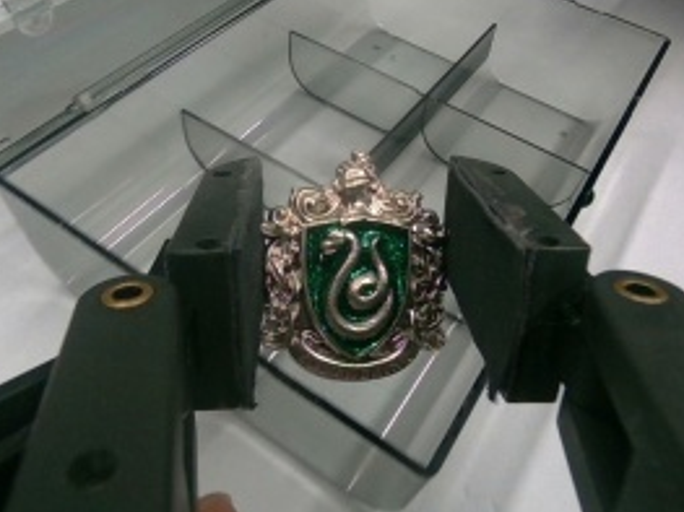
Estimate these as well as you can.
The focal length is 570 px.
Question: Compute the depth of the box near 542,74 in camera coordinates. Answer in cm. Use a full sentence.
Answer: The box near 542,74 lies at roughly 23.8 cm from the camera.

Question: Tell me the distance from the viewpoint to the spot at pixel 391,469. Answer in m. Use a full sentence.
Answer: The spot at pixel 391,469 sits 0.109 m from the camera.

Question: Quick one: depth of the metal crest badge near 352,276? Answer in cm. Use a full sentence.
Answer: The metal crest badge near 352,276 is at a depth of 9.8 cm.

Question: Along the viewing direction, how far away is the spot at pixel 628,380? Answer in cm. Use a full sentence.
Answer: The spot at pixel 628,380 appears at a camera distance of 6.3 cm.

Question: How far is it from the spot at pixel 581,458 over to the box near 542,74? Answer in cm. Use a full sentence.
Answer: A string stretched from the spot at pixel 581,458 to the box near 542,74 would measure 20.2 cm.

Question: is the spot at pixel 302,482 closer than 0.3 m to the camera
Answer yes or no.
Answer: yes

